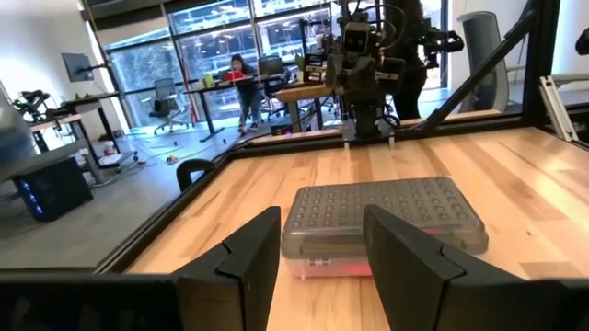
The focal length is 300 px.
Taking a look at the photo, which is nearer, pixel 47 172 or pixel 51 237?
pixel 51 237

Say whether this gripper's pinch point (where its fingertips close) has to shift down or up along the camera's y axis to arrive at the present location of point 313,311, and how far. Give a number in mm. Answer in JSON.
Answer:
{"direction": "down", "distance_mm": 123}

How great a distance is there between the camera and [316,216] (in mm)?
342

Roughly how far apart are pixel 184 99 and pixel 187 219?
4.52 meters

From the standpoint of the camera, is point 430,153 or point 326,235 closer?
point 326,235

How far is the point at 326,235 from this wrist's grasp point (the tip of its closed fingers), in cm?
20.8

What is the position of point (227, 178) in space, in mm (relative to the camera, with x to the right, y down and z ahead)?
(-155, 22, 669)

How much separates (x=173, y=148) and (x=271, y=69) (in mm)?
1652

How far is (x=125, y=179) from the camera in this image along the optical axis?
3403 millimetres

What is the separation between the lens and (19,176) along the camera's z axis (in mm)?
2483

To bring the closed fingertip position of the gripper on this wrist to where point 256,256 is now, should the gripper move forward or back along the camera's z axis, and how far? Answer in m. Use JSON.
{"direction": "back", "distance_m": 0.041}

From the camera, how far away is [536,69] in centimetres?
60.8

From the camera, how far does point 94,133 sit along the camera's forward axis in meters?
3.77

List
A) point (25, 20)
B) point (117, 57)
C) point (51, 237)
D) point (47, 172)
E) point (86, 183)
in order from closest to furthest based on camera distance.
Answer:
point (51, 237) < point (47, 172) < point (86, 183) < point (25, 20) < point (117, 57)

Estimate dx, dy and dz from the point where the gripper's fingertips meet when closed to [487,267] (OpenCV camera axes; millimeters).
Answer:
(30, 2, -47)

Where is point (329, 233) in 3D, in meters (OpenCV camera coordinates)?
(0.034, 0.067, 0.311)

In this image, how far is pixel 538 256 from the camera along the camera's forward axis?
0.31 metres

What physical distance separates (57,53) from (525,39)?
499.7 cm

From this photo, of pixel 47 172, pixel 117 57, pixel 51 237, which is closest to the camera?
pixel 51 237

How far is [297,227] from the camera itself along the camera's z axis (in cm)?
32.8

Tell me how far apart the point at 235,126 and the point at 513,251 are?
4.30 metres

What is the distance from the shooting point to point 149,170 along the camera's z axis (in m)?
3.58

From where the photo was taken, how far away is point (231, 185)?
63.1 cm

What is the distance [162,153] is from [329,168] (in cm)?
365.1

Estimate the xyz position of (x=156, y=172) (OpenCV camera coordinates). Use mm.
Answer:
(-1629, 39, 3459)

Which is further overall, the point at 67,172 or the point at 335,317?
the point at 67,172

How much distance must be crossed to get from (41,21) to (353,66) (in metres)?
4.90
